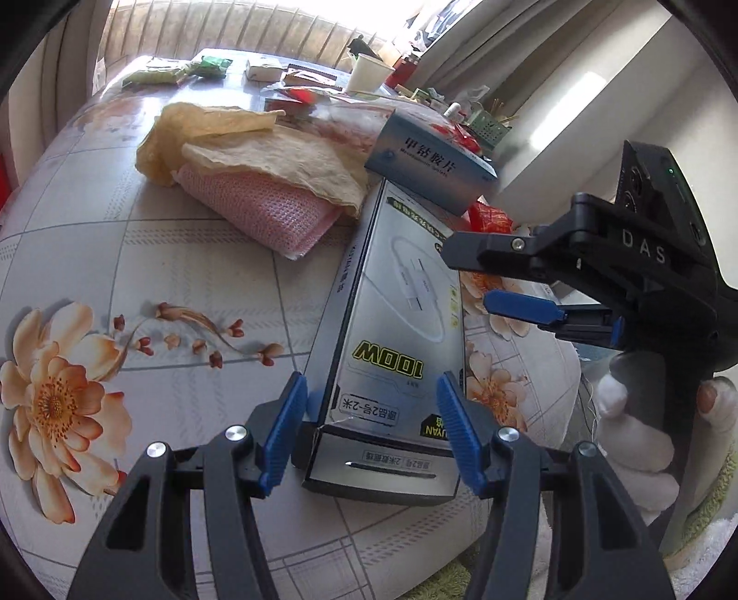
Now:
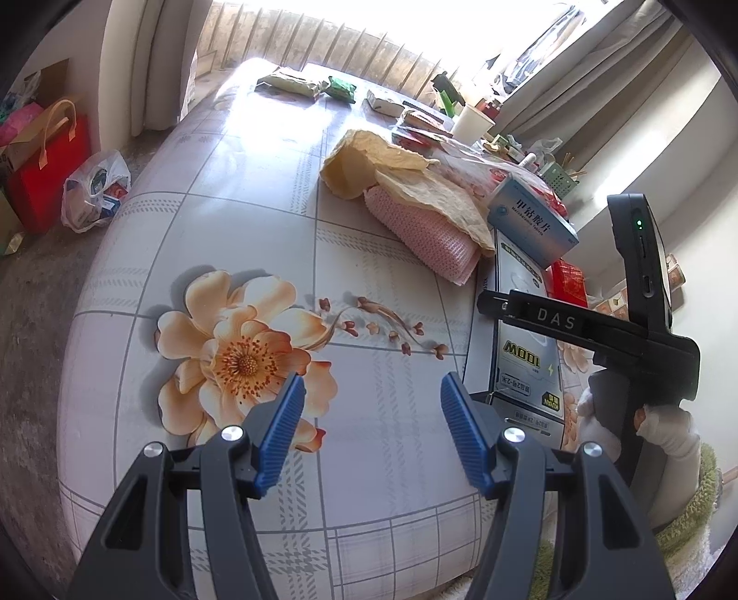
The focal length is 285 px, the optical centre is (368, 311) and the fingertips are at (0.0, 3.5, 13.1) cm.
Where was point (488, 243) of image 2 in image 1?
[344, 197]
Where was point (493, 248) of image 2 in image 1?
[356, 203]
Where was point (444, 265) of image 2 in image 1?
[271, 236]
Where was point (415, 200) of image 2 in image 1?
[222, 164]
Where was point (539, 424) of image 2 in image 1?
[414, 465]
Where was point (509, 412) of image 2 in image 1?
[352, 453]
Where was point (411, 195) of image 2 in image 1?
[218, 160]
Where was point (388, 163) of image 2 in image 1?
[220, 130]
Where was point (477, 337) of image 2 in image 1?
[330, 323]
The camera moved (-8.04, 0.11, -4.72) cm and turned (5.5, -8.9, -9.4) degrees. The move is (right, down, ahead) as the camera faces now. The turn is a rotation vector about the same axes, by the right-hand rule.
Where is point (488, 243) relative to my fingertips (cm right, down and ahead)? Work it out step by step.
In image 1: (344, 197)
Lens distortion: too large to triangulate
Depth ~ 23.0 cm
Right of the camera ~ 10.5 cm
Down from the camera ~ -6.0 cm
From the fingertips = (right, down, depth) - fingertips = (10.5, -6.0, 23.0) - (0.0, 3.5, 13.1) = (10.5, -9.5, 9.9) cm
Would closing now pinch that exact spot? no
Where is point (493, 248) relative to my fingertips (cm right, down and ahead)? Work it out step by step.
In image 1: (356, 203)
Lens distortion: too large to triangulate
Depth ~ 23.2 cm
Right of the camera ~ 11.1 cm
Down from the camera ~ -5.6 cm
From the fingertips = (right, down, depth) - fingertips = (11.1, -5.6, 23.2) - (0.0, 3.5, 13.1) = (11.1, -9.1, 10.1) cm
Would closing now pinch that exact spot? no
